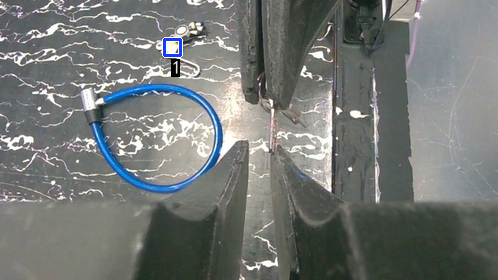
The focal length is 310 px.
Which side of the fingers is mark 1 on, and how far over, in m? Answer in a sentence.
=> The off-center distance of mark 1 from the gripper centerline is 0.157m to the left.
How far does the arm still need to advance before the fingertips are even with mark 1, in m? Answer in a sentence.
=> The forward distance from the fingertips along the gripper's axis to mark 1 is 0.353m.
